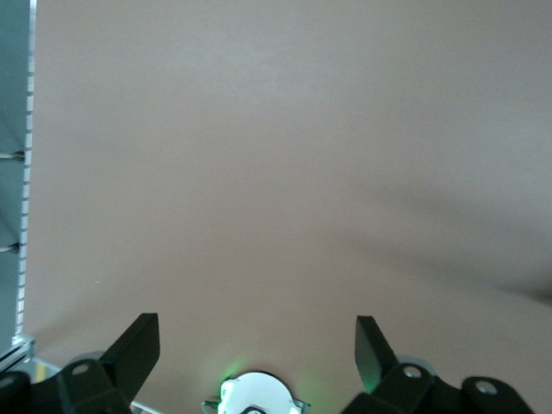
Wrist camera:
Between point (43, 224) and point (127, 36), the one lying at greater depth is point (43, 224).
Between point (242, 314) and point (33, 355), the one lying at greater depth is point (33, 355).
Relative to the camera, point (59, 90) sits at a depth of 26.3 inches.
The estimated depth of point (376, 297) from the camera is 24.6 inches.
